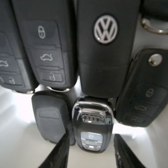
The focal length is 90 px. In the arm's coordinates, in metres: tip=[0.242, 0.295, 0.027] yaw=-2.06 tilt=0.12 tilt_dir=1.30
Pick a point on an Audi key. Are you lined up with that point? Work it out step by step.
Audi key: at (92, 124)
Spot straight below the gripper: (93, 137)
Offset right in the image ~ -0.001 m
Offset up in the image ~ 0.020 m
Image right, in the arm's axes = (cos(yaw), sin(yaw)) = (cos(-2.06), sin(-2.06)) = (-0.470, -0.883)
Image up, in the arm's axes = (-sin(yaw), cos(yaw)) = (0.883, -0.470)
Move = offset right * image right + offset up * image up = -0.001 * (-0.470, -0.883) + 0.020 * (0.883, -0.470) = (0.018, -0.009) m
Target = tip + move = (0.242, 0.295) + (0.018, -0.009) = (0.260, 0.286) m
Distance to move = sqrt(0.018**2 + (-0.009)**2) = 0.02012 m
Lined up (within 0.02 m)? 0.02012 >= 0.02, so no
